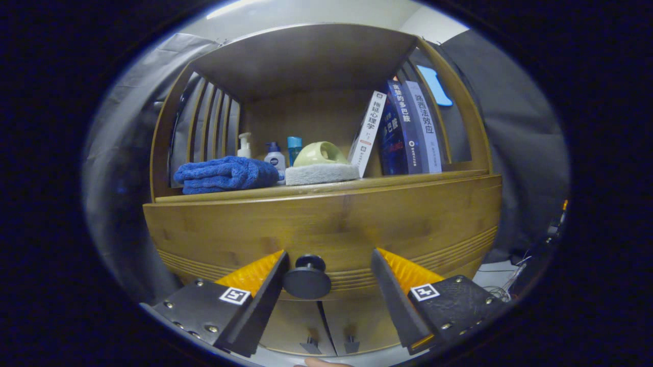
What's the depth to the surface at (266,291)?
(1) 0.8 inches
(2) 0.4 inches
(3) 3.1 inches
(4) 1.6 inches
3
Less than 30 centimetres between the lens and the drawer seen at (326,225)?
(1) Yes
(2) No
1
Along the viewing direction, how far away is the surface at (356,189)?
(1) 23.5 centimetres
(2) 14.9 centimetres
2
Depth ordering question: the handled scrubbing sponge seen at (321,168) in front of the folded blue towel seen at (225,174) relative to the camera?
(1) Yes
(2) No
1
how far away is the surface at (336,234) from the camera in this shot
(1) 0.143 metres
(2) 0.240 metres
1
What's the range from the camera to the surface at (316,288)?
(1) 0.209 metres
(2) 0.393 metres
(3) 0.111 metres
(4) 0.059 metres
3
